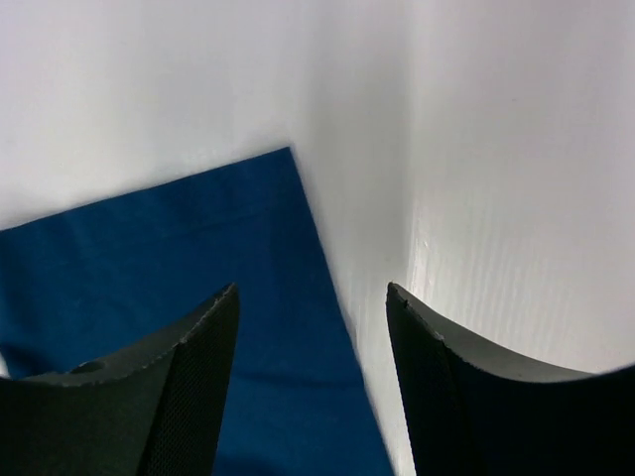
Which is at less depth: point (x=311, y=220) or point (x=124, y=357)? point (x=124, y=357)
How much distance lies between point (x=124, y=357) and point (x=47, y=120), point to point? 14.2 cm
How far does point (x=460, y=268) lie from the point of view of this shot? 18.1 cm
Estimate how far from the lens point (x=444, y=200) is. 17.3 cm
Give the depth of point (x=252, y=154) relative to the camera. 17.1 cm
